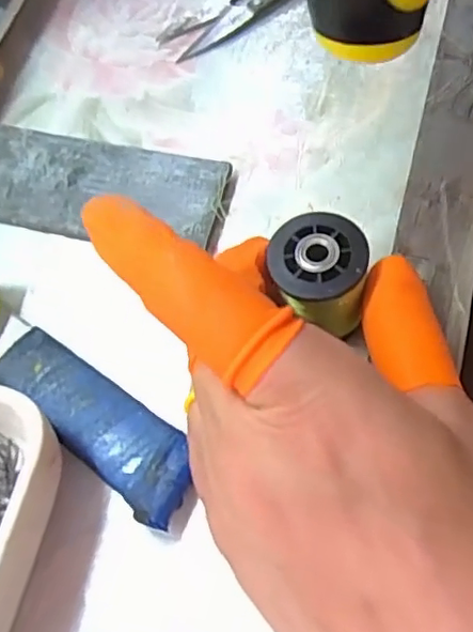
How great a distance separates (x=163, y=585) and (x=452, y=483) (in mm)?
86

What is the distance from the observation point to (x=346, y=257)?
0.549ft

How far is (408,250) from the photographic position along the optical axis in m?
0.199

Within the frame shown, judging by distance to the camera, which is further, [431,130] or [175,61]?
[175,61]

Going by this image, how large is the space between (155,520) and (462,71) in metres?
0.188

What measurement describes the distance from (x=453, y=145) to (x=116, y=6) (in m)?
0.147

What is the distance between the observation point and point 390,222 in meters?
0.204

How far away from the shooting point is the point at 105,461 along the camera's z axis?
17.7cm

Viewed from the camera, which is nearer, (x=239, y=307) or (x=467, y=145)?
(x=239, y=307)

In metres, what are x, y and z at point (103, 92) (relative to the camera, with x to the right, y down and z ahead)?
(-0.050, -0.085, 0.248)

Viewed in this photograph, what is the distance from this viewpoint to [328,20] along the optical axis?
0.137 m

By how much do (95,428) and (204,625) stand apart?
0.196 feet

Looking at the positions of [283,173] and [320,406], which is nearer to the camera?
[320,406]

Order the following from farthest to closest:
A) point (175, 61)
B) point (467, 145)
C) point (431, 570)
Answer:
point (175, 61) > point (467, 145) > point (431, 570)

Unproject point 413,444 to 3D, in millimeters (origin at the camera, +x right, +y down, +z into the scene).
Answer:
(35, 25, 121)

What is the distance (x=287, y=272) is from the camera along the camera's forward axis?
0.168 meters

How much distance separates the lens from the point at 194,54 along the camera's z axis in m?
0.247

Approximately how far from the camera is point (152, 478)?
6.75 inches

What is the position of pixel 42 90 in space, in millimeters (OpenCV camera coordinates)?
(-75, -87, 253)

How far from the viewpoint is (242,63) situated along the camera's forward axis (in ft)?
0.802

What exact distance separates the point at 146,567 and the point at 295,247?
9.4 cm

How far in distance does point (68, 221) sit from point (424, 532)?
0.154 meters

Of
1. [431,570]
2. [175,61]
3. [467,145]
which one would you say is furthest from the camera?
[175,61]
